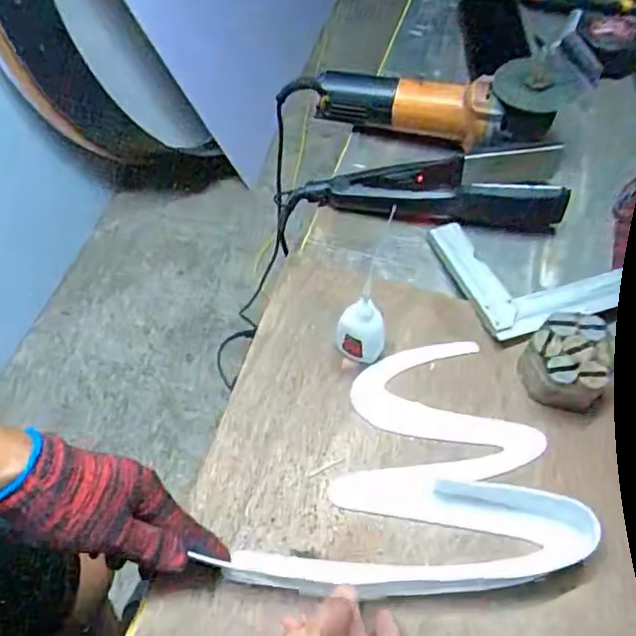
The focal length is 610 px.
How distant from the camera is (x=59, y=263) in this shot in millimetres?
1437

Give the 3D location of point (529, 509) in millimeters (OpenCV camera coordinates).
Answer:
(164, 148, 469)

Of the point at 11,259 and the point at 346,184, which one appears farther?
the point at 11,259

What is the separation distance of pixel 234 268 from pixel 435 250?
0.950 meters

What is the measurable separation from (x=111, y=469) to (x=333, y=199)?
377mm

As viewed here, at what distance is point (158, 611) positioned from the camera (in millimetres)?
462

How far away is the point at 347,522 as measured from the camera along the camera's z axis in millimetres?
498

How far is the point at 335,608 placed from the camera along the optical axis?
1.266 feet

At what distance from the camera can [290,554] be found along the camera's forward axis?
481 mm

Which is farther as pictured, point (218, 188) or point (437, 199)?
point (218, 188)

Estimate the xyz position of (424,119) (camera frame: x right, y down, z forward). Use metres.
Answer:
(0.124, -0.231, 0.706)

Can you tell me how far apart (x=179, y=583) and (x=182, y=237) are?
4.055ft

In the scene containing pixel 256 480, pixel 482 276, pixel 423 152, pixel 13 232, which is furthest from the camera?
pixel 13 232

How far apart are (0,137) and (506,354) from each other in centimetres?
120.8

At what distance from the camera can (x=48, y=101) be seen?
127.3 centimetres

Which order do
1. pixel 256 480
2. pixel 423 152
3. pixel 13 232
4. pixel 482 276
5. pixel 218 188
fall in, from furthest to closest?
pixel 218 188
pixel 13 232
pixel 423 152
pixel 482 276
pixel 256 480

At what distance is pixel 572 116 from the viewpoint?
0.689m

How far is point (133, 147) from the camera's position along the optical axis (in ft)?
4.655

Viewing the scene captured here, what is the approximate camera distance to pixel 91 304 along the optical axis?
1501 millimetres

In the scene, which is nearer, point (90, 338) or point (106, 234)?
point (90, 338)

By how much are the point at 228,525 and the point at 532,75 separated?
1.760ft

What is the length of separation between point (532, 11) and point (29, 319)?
1.245 m

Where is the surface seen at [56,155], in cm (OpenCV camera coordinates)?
(-58.0, -36.2, 134.6)
